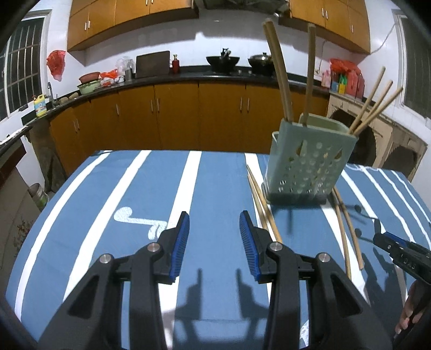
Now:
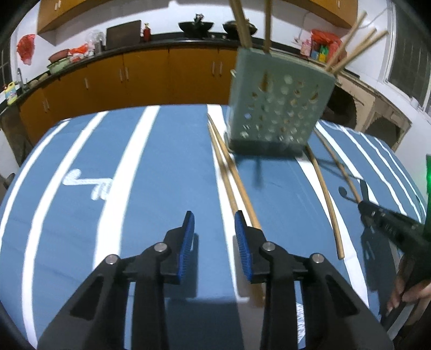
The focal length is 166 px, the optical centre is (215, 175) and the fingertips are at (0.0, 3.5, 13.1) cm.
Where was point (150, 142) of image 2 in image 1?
[197, 189]
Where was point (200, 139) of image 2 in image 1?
[241, 189]
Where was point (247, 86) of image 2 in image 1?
[286, 153]
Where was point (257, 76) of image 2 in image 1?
[295, 144]
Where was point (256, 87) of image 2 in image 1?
[293, 153]
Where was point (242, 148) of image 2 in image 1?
[277, 199]
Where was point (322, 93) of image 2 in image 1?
[345, 152]
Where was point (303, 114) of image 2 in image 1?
[328, 170]
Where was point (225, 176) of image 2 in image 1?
[264, 225]
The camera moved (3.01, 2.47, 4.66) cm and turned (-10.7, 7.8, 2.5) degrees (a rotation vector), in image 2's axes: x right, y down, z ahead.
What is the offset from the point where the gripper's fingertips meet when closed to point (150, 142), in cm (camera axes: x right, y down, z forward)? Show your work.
In image 1: (197, 189)
Lens distortion: too large to triangulate
Depth ≈ 23.7 cm
Right of the camera ≈ -9.9 cm
Down from the camera ≈ -5.1 cm
From the fingertips = (right, down, depth) − fingertips = (-9.9, -5.1, 23.7) − (0.0, 3.5, 13.1) = (-9.9, -8.6, 10.6) cm
Between the fingers? no
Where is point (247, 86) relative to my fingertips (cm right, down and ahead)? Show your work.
In image 1: (286, 153)
Lens distortion: too large to triangulate
Depth ≈ 16.0 cm
Right of the camera ≈ 3.5 cm
Down from the camera ≈ -9.7 cm
From the fingertips = (right, down, depth) − fingertips = (3.5, -9.7, 16.0) − (0.0, 3.5, 13.1) = (3.5, -13.2, 2.9) cm
Between the fingers? no
